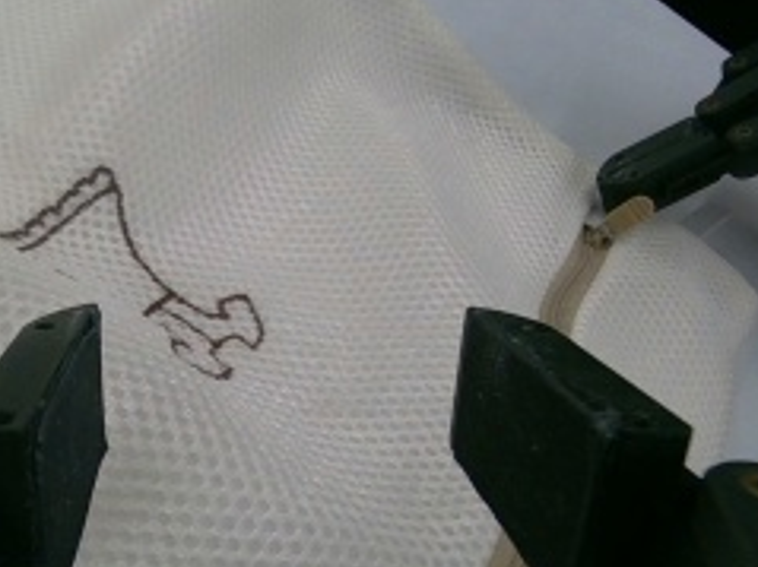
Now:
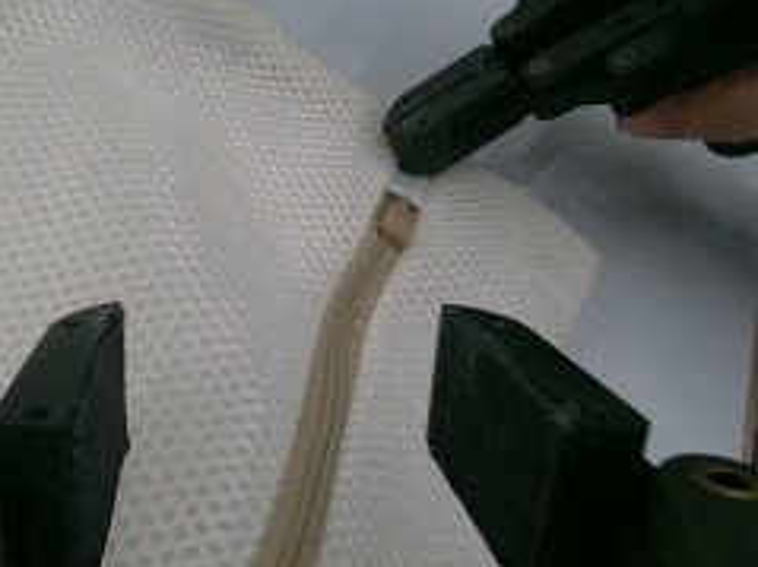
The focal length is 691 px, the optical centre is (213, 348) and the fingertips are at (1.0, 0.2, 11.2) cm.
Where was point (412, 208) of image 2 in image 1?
[605, 239]
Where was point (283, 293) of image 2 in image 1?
[510, 286]
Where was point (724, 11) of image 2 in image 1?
out of view
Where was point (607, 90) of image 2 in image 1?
out of view
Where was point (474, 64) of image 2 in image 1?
[682, 131]
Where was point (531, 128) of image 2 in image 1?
[720, 186]
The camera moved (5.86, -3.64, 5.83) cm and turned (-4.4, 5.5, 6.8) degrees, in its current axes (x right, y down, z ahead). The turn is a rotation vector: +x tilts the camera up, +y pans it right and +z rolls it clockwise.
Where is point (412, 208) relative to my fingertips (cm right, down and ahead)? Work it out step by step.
Match in image 1: (605, 239)
Lens distortion: small
Without the rotation = (605, 239) rotated by (4.4, -5.5, -6.8) degrees = (510, 150)
Disparity in x = 510 − 412 = 98 px
Pixels from centre = 510 − 213 = 297 px
Depth = (focal length × move right − pixels from centre × move ahead) ÷ disparity = (691 × 5.86 − 297 × 5.83) ÷ 98 = (4049.26 − 1731.51) ÷ 98 = 2317.75 ÷ 98 = 23.7 cm
Right of the camera = (x − centre x) × depth ÷ focal length = (412 − 213) × 23.7 ÷ 691 = 6.8 cm
Down from the camera = (y − centre y) × depth ÷ focal length = (208 − 348) × 23.7 ÷ 691 = -4.8 cm
From the fingertips = (right, down, depth) − fingertips = (6.8, -4.8, 23.7) − (1.0, 0.2, 11.2) = (5.8, -5.0, 12.5) cm
Between the fingers? no
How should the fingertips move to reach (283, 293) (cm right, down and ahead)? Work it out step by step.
Match in image 1: (510, 286)
Lens distortion: small
Without the rotation = (510, 286) rotated by (4.4, -5.5, -6.8) degrees = (425, 205)
Disparity in x = 425 − 283 = 142 px
Pixels from centre = 425 − 213 = 212 px
Depth = (focal length × move right − pixels from centre × move ahead) ÷ disparity = (691 × 5.86 − 212 × 5.83) ÷ 142 = (4049.26 − 1235.96) ÷ 142 = 2813.3 ÷ 142 = 19.8 cm
Right of the camera = (x − centre x) × depth ÷ focal length = (283 − 213) × 19.8 ÷ 691 = 2.0 cm
Down from the camera = (y − centre y) × depth ÷ focal length = (293 − 348) × 19.8 ÷ 691 = -1.6 cm
From the fingertips = (right, down, depth) − fingertips = (2.0, -1.6, 19.8) − (1.0, 0.2, 11.2) = (1.0, -1.8, 8.6) cm
Between the fingers? no
